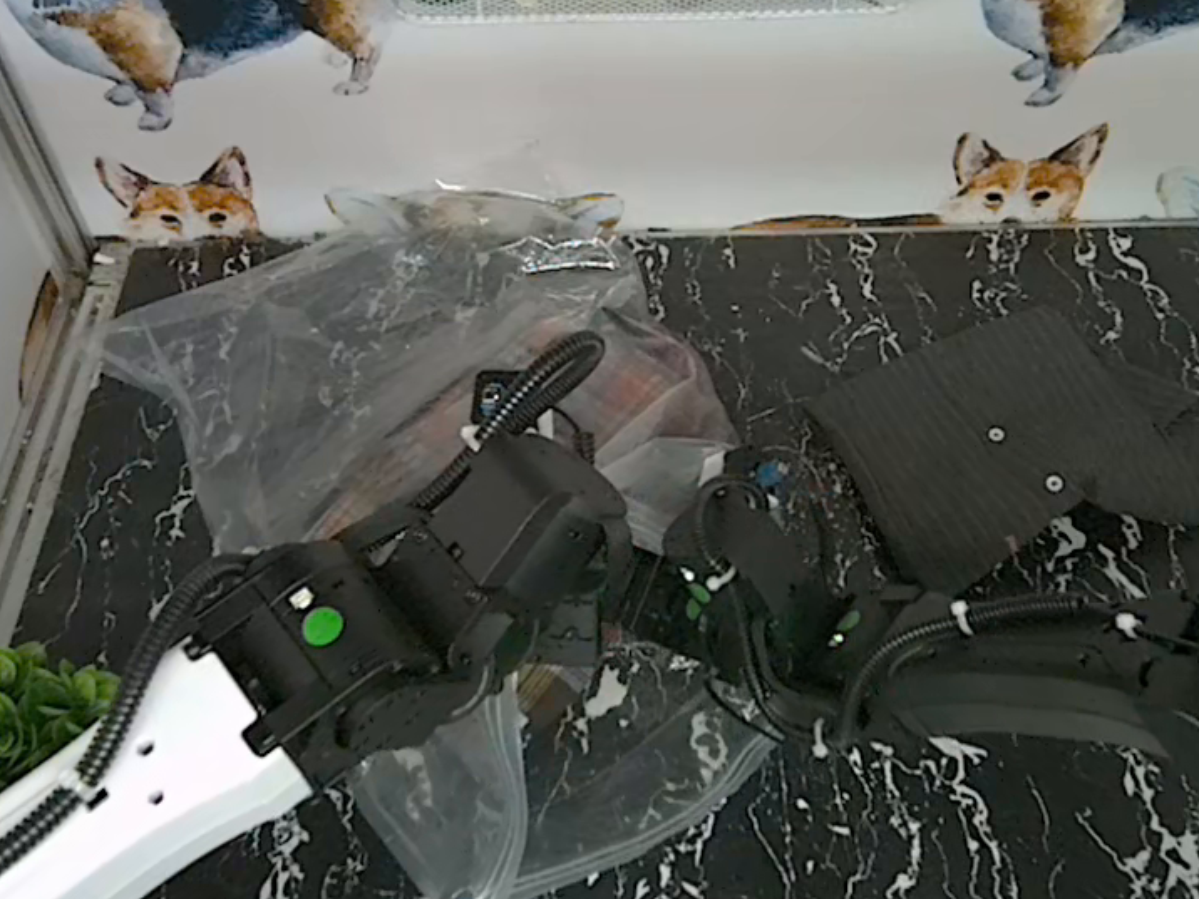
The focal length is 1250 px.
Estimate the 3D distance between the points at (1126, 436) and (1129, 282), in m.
0.23
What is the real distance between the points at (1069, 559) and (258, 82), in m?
0.81
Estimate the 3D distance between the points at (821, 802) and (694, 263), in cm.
53.2
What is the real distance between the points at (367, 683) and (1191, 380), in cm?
90.8
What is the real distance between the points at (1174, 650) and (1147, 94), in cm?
77.8
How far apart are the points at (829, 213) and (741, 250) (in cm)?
11.1
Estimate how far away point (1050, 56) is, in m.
1.14
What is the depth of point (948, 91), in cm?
116.2
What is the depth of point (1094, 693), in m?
0.54
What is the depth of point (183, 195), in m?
1.24
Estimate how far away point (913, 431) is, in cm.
106.0
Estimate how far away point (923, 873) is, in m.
0.85
